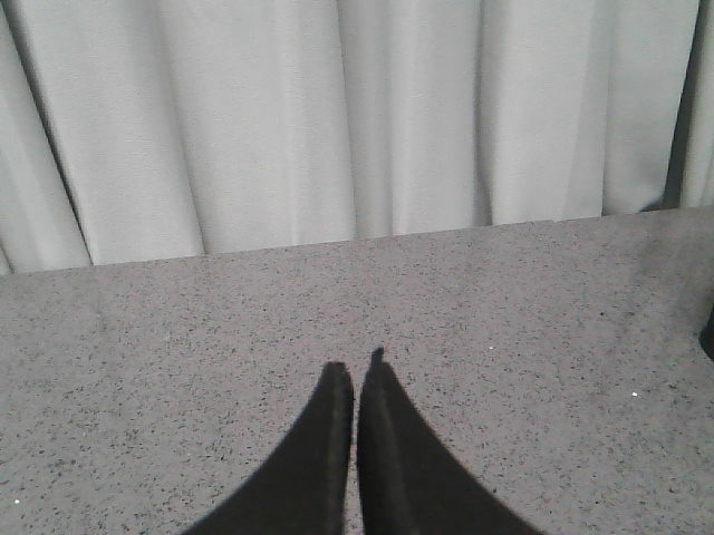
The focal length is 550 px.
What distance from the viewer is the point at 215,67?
19.79 inches

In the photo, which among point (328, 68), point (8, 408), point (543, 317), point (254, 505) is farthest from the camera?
point (328, 68)

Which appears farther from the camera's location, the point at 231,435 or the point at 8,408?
the point at 8,408

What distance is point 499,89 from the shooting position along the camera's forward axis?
55.1 cm

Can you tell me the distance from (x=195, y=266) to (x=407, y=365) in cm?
24.0

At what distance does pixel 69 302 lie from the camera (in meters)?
0.483

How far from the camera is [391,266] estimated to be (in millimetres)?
528

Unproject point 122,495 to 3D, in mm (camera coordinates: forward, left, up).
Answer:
(314, 133, -142)

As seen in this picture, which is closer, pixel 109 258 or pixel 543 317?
pixel 543 317

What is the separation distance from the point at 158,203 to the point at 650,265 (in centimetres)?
46.9

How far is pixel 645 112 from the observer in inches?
24.16

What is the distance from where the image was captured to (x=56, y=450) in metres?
0.343

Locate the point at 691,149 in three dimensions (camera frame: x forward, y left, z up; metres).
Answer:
(0.636, -0.382, 0.109)

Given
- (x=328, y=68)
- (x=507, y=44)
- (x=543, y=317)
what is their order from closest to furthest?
(x=543, y=317) → (x=328, y=68) → (x=507, y=44)

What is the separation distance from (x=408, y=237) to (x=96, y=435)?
0.341 metres

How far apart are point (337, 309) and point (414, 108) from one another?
0.203m

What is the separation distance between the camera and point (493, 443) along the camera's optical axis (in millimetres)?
343

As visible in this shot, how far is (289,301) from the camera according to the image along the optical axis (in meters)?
0.480

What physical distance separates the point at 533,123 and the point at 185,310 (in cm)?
38.1

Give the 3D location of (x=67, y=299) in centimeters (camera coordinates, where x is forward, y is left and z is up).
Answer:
(48.9, 25.5, -4.8)

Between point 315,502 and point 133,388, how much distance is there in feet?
1.196

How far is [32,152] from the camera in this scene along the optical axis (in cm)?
47.7

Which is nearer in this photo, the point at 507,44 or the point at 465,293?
the point at 465,293
